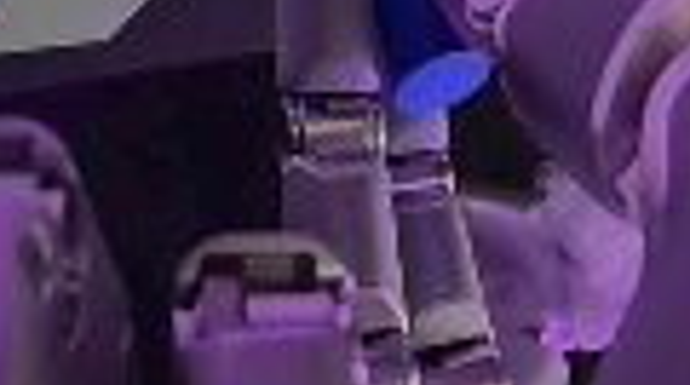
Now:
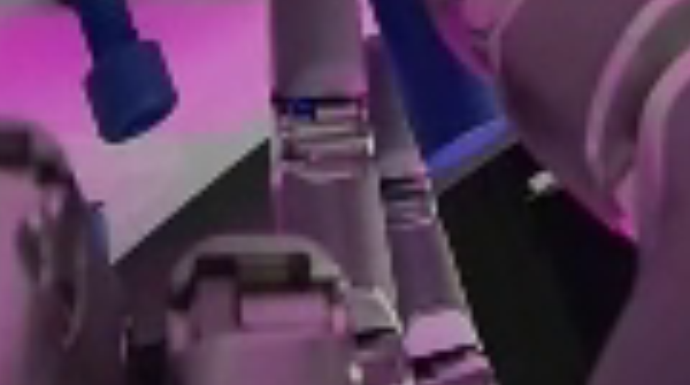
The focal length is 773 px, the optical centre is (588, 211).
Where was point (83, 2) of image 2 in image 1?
out of view
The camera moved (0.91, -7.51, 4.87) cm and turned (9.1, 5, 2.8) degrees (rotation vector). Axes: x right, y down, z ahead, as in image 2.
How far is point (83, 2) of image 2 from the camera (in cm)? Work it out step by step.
In image 1: out of view, so can't triangulate
Depth ≈ 9.8 cm
